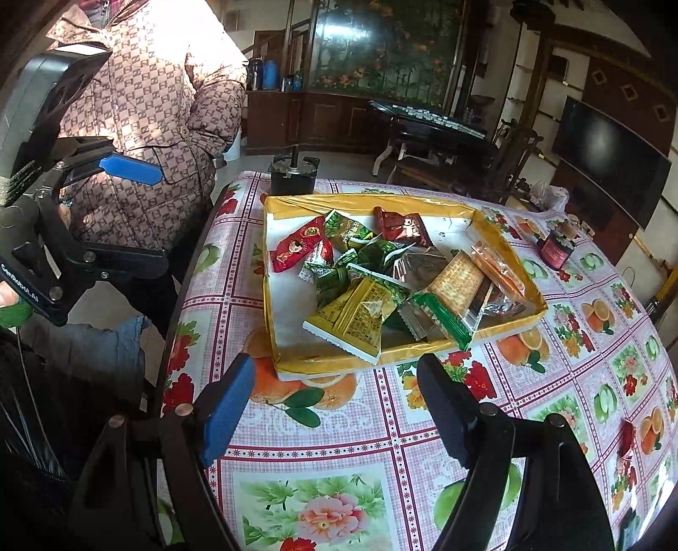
Prompt: So how far is the dark jar seen at column 555, row 250 from the shallow yellow-rimmed tray seen at column 339, row 361?
Response: Approximately 423 mm.

Prompt: So how far is the point at column 119, row 332 from the patterned jacket seen at column 161, row 106?
Response: Approximately 425 mm.

Prompt: So how far is the yellow-green packet seen at column 360, row 315 from the long cracker pack seen at column 456, row 280?
Response: Approximately 81 mm.

